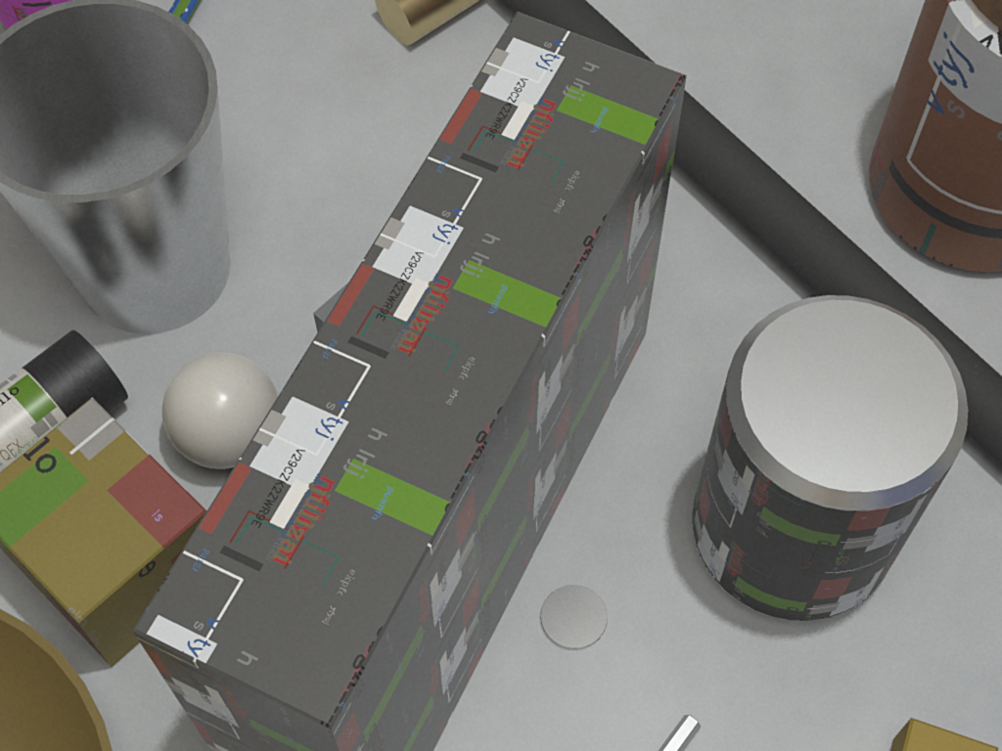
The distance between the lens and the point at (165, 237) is 552 millimeters.
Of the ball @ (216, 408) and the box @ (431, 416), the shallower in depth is the box.
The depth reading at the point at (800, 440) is 473 millimeters.
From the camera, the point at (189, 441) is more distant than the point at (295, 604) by 166 millimeters.
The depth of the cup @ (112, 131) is 603 millimeters.
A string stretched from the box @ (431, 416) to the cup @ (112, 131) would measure 247 millimeters.
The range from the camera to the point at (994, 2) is 512 millimeters.
